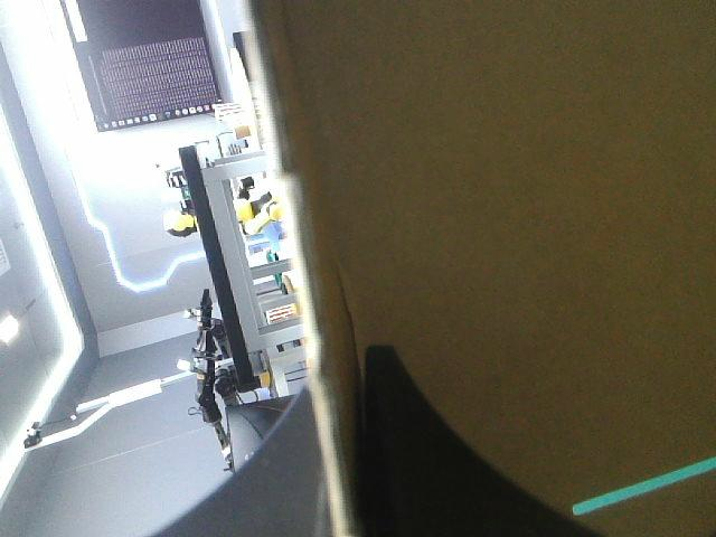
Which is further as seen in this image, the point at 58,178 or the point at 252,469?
the point at 58,178

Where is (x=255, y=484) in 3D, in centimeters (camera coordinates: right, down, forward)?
(-1.2, 3.0, 6.9)

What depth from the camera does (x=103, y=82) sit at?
3583mm

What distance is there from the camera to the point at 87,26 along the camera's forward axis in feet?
11.434

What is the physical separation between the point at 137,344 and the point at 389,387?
14.746 feet

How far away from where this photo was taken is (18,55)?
3627mm

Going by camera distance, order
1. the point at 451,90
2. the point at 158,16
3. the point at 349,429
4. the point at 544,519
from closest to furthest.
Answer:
the point at 544,519
the point at 349,429
the point at 451,90
the point at 158,16

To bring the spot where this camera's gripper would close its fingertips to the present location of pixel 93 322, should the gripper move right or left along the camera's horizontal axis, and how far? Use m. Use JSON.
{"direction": "left", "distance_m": 1.957}

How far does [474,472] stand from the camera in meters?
0.071

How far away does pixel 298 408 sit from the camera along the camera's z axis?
3.51 inches

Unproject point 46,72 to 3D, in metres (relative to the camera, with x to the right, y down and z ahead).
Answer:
(-2.022, -1.114, 3.684)

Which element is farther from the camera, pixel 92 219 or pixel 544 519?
pixel 92 219

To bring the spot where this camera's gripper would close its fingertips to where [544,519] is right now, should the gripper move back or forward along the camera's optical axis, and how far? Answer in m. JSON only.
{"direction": "back", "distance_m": 0.060}

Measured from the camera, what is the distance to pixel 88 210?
3.967 metres

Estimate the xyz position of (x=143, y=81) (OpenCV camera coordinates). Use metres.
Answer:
(-1.366, -1.044, 3.632)

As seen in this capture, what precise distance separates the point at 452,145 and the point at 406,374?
0.055 m

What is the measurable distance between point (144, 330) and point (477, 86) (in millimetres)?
4461

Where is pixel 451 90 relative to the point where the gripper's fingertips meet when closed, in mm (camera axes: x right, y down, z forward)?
(21, -66, 6)

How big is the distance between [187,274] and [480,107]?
436.9cm

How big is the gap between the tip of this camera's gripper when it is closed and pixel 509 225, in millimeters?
51

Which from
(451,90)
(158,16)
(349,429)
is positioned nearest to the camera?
(349,429)

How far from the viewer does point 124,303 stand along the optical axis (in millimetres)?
4206

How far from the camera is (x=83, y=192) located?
12.877 feet

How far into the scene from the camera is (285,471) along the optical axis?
0.072 meters

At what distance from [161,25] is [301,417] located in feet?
13.003

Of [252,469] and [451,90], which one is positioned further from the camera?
[451,90]
